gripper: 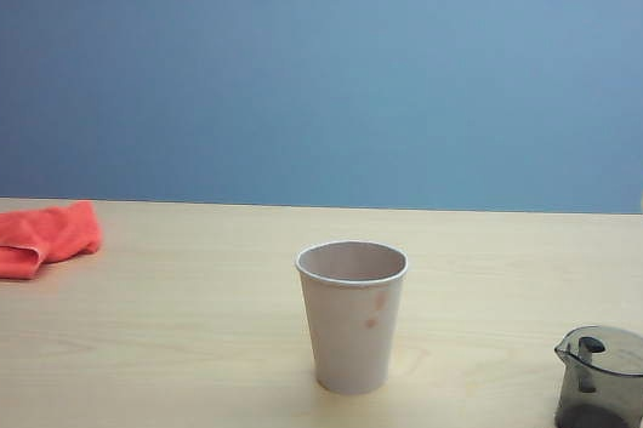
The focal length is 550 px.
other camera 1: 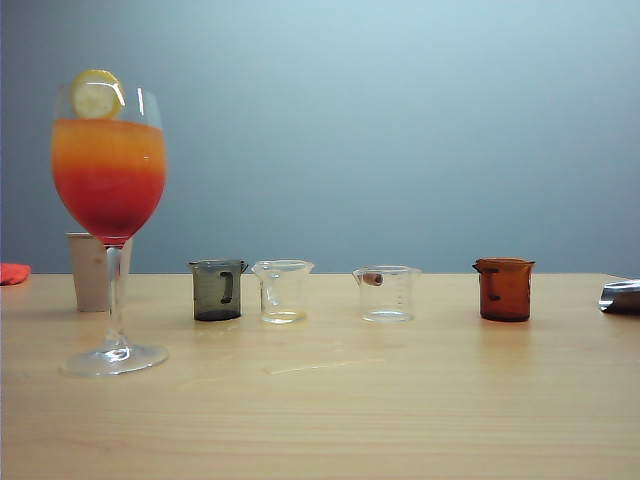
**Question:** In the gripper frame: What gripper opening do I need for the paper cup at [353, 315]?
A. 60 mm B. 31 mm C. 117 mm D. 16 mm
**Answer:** A

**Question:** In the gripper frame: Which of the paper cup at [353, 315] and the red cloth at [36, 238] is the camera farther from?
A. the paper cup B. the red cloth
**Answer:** B

